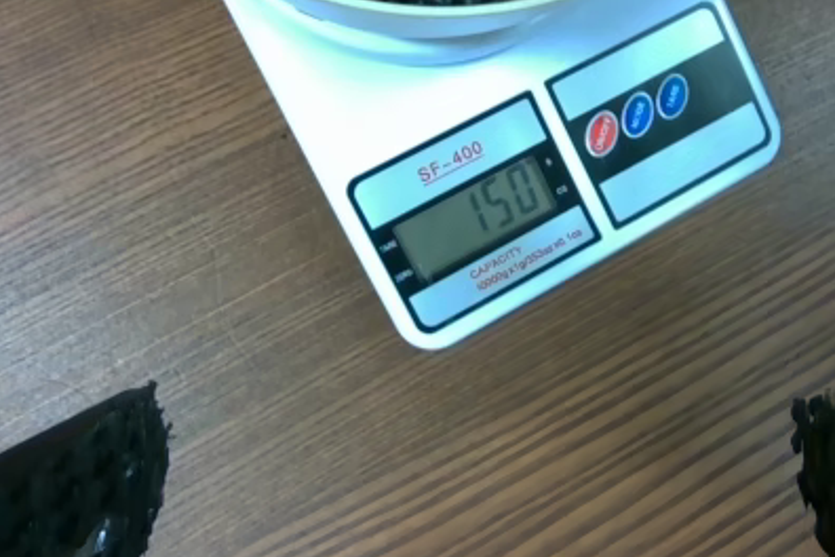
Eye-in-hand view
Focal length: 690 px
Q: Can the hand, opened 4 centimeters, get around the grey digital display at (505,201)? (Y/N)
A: Y
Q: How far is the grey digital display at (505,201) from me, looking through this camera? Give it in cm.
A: Its depth is about 22.5 centimeters.
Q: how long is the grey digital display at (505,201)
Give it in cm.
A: It measures roughly 5.2 centimeters.
